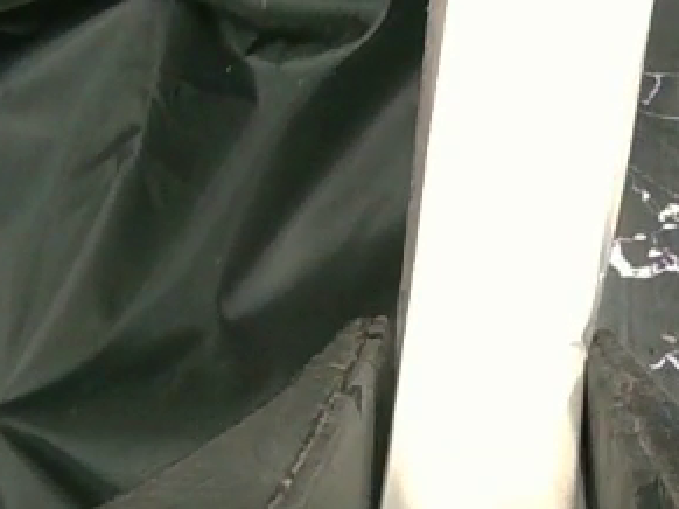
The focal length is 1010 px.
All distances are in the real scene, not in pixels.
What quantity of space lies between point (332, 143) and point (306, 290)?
6.1 centimetres

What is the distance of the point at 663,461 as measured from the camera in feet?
0.30

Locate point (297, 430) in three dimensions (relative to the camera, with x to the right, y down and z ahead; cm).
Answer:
(-0.4, 1.8, 10.3)

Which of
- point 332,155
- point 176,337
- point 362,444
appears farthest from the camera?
point 332,155

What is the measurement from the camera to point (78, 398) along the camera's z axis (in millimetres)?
310

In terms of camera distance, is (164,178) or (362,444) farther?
(164,178)

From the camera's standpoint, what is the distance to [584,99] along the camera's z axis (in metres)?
0.13

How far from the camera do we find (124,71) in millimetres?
361

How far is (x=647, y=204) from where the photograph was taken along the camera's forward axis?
1.322 ft

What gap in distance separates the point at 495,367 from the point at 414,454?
0.01 m

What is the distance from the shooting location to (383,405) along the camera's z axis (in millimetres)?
109

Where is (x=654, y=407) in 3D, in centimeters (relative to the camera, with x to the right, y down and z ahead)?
(3.4, 1.7, 10.6)

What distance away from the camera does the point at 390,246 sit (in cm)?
30.9

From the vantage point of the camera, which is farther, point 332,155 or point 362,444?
point 332,155

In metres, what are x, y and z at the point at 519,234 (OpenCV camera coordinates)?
(0.023, -0.002, 0.125)

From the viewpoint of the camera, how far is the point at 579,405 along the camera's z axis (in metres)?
0.11

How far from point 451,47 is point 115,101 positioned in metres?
0.25

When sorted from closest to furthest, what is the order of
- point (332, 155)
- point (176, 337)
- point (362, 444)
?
point (362, 444)
point (176, 337)
point (332, 155)

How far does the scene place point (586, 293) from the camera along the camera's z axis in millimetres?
125

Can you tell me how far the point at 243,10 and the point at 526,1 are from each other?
0.830ft

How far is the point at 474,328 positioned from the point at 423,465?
0.02m
